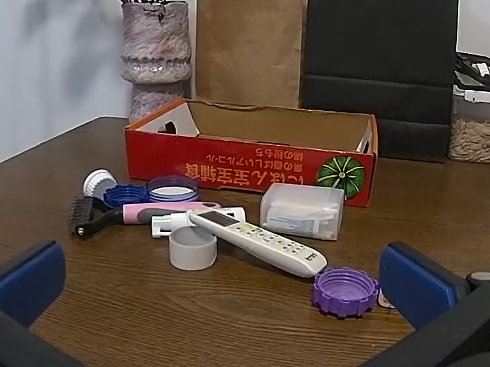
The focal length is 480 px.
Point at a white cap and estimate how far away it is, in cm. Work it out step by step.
Pixel: (191, 246)
Edges: (169, 248), (216, 248)
Size in pixels = 216 − 169 = 47 px
Actual size ≈ 4.4 cm
Distance from the camera = focal length × actual size ÷ size in pixels = 480 × 4.4 ÷ 47 = 44.9 cm
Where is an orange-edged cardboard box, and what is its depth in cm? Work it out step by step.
Pixel: (235, 147)
Edges: (125, 140), (375, 161)
Size in pixels = √((375 − 125)² + (161 − 140)²) = 251 px
Actual size ≈ 33.0 cm
Distance from the camera = focal length × actual size ÷ size in pixels = 480 × 33.0 ÷ 251 = 63.1 cm
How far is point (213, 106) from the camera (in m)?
0.85
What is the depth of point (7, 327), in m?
0.07
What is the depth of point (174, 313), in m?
0.38
